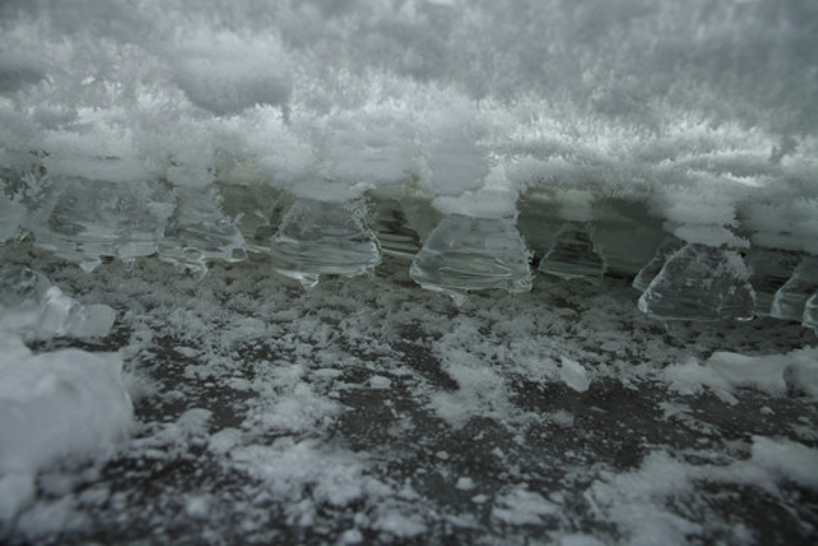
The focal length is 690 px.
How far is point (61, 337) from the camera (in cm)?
30.8
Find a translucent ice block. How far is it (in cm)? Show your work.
Position in the image: (99, 220)
Opposite edges: (31, 225), (165, 217)
Span in pixels = √((165 - 31)² + (225 - 217)²) = 134 px
Real span ≈ 7.2 cm
Depth = focal length × real span / span in pixels = 690 × 7.2 / 134 = 37.1 cm
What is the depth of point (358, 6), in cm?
31.7
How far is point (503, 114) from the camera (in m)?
0.336
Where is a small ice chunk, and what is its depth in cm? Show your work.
Position in the image: (473, 257)
Opposite edges: (412, 263), (529, 254)
Span in pixels = √((529 - 412)² + (263 - 254)²) = 117 px
Real span ≈ 6.5 cm
Depth = focal length × real span / span in pixels = 690 × 6.5 / 117 = 38.3 cm
